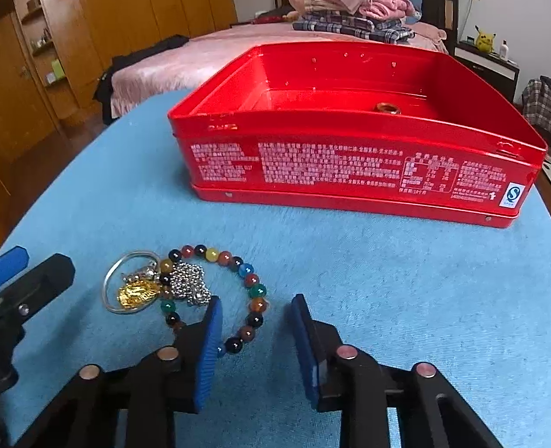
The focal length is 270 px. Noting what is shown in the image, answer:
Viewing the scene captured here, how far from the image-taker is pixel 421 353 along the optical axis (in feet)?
0.33

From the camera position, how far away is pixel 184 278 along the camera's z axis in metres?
0.14

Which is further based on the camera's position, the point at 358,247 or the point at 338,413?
the point at 358,247

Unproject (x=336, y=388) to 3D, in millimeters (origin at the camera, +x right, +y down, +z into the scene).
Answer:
(18, 46, 64)

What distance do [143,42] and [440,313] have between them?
3.38 meters

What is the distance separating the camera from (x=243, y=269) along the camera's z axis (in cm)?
14.0

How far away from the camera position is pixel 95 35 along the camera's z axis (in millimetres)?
1799

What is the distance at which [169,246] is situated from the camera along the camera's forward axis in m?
0.16

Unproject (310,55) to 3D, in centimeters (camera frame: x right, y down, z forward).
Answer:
(4.7, -20.8, 28.3)

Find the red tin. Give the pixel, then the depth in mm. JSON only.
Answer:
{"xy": [344, 168], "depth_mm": 142}

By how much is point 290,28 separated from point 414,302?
5.508 feet

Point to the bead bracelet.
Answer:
(252, 281)

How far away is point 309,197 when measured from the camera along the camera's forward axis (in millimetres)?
163

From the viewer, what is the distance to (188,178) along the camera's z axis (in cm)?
21.0

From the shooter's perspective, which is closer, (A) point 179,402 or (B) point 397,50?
(A) point 179,402

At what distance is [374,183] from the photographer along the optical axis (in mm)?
144

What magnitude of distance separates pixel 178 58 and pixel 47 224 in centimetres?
106.7

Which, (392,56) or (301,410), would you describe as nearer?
(301,410)

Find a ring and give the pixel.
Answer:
(387,107)

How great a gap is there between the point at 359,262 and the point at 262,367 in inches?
2.92
